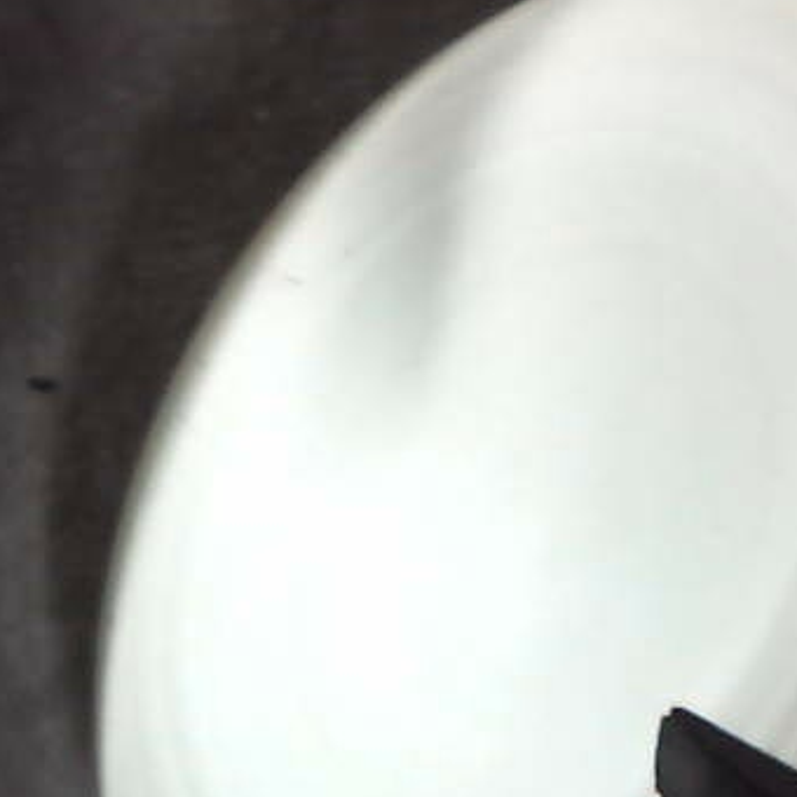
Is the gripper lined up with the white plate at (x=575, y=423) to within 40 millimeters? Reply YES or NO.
NO
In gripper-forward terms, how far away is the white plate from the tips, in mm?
That'd be 81 millimeters.
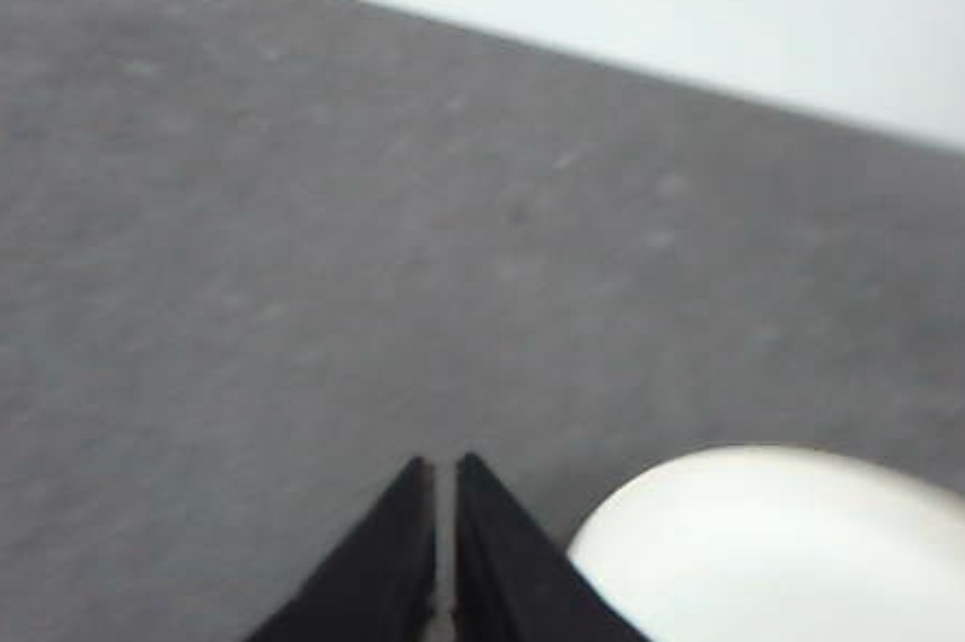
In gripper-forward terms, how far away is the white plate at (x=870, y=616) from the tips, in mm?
That'd be 156 millimeters.
